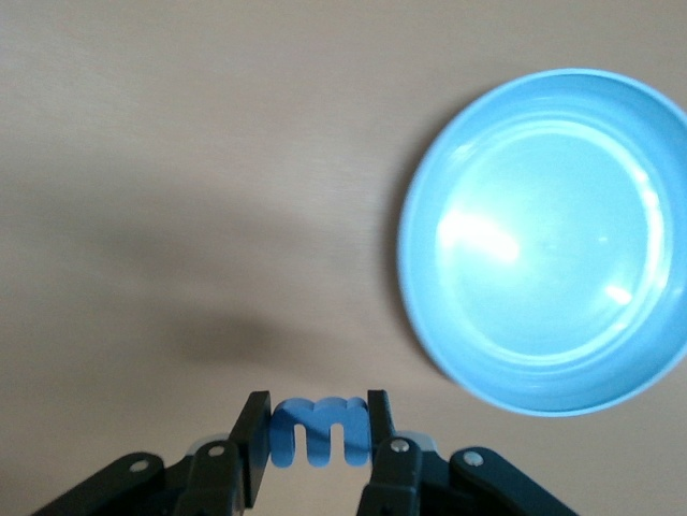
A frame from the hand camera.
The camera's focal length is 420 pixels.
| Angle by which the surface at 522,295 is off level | 1° |
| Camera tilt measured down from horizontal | 82° |
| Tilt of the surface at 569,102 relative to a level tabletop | 31° |
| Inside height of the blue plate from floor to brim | 2.0 centimeters |
